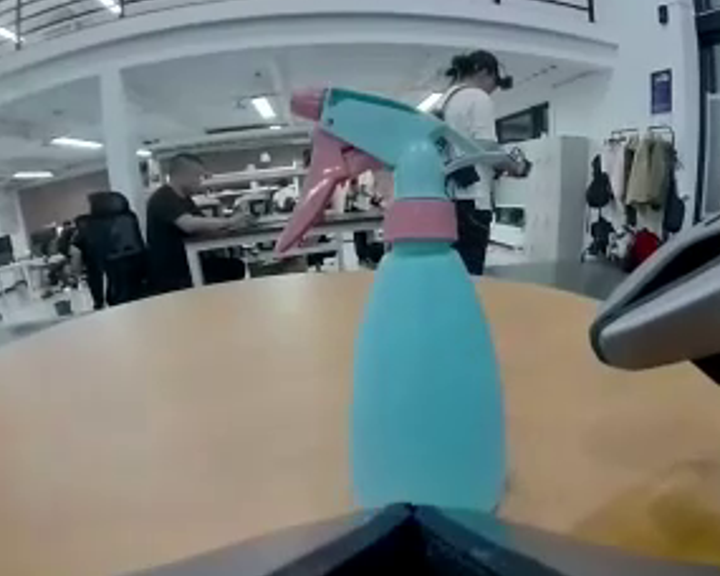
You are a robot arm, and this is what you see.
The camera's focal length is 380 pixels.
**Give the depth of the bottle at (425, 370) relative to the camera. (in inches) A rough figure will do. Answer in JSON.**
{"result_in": 5}

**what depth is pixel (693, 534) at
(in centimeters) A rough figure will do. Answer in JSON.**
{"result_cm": 12}

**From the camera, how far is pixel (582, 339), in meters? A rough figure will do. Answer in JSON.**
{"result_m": 0.35}

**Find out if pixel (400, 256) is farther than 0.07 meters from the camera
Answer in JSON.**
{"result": true}

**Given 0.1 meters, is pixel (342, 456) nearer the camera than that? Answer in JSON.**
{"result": false}

